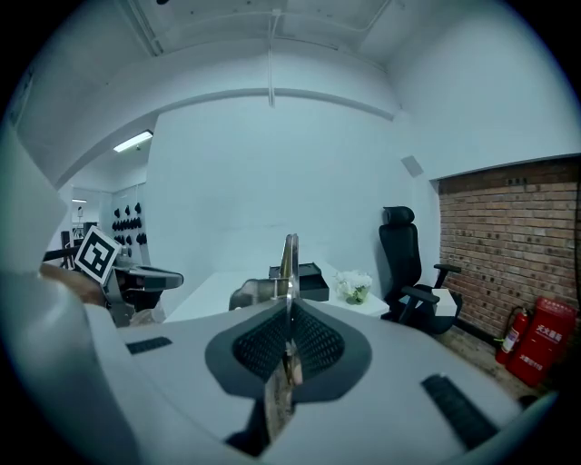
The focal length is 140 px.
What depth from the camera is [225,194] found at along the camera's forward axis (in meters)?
0.873

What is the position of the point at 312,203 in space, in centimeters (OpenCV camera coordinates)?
(14.6, -20.5, 96.8)

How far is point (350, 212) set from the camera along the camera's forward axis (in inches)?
40.11

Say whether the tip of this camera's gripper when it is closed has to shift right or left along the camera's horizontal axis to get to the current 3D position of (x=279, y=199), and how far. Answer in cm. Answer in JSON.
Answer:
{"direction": "left", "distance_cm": 8.5}

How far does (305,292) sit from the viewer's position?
48.8 centimetres

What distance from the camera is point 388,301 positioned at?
88.3 centimetres

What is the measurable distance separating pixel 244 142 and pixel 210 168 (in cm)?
31.4

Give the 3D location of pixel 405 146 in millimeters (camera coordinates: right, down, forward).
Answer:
(1222, -929, 1089)

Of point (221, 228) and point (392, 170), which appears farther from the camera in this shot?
point (392, 170)

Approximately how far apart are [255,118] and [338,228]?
1.072m

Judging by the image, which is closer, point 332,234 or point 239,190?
point 239,190

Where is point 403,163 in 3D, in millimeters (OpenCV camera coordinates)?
(1135, -701, 1089)

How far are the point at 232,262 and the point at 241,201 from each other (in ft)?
1.424

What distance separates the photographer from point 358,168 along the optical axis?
1012 mm

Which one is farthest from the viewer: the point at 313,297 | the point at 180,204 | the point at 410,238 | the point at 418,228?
the point at 418,228

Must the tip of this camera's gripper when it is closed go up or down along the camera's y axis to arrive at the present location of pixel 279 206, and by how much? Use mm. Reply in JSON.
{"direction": "up", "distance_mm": 231}

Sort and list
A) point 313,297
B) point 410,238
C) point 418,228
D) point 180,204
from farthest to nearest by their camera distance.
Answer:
point 418,228 → point 410,238 → point 180,204 → point 313,297

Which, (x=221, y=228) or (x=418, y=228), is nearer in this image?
(x=221, y=228)

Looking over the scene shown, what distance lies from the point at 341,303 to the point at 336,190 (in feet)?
2.627

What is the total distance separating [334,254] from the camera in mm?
1016

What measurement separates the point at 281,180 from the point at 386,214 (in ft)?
3.094

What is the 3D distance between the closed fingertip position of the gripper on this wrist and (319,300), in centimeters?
45.4

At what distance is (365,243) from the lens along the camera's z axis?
3.464 feet

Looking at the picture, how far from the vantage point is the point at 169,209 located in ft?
2.663

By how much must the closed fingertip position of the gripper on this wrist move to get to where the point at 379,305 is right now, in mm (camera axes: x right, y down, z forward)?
(327, 217, 316)

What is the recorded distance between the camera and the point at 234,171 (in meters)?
0.872

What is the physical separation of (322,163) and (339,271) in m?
0.849
